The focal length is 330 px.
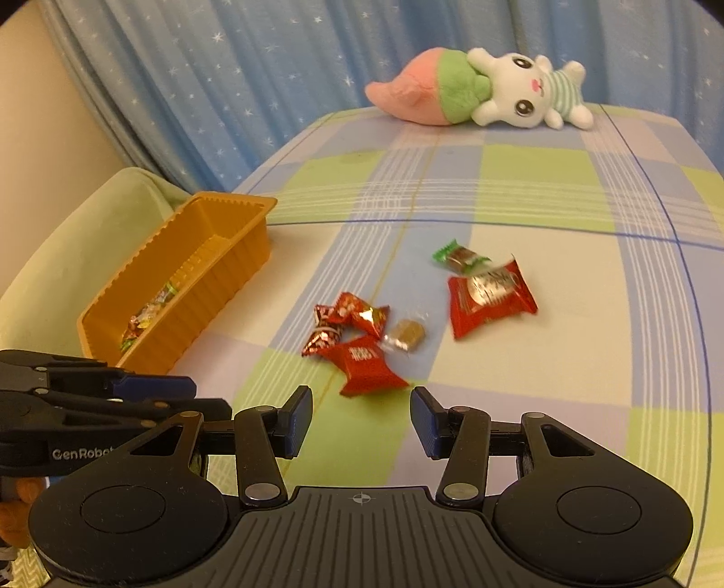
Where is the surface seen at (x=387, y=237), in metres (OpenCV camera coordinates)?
(0.028, -0.078, 0.341)

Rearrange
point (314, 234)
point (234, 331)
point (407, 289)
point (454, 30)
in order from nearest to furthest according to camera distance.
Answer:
point (407, 289) < point (234, 331) < point (314, 234) < point (454, 30)

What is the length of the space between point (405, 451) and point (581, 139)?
464 millimetres

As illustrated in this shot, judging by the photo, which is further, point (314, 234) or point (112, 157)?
point (112, 157)

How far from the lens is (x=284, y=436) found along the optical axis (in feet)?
0.296

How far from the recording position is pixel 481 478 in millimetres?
61

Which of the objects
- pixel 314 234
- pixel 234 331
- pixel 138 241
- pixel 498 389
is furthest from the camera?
pixel 138 241

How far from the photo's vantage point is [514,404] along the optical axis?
197 millimetres

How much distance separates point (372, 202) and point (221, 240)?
0.734 feet

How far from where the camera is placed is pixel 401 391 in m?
0.232

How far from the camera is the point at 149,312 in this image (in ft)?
1.151

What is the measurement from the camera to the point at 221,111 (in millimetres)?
914

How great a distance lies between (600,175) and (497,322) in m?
0.253

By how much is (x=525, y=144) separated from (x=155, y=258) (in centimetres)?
54.0

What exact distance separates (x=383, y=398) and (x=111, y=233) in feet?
4.010

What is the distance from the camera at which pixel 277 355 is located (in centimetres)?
28.8

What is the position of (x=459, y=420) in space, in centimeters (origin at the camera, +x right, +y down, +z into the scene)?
(2.9, 3.2, 9.5)

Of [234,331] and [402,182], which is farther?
[402,182]

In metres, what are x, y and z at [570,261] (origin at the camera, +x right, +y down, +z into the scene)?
(0.180, -0.045, 0.249)

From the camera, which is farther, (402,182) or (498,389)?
(402,182)

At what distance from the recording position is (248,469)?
6.4cm

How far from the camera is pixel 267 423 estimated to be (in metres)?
0.093

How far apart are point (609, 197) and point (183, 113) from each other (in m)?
1.217
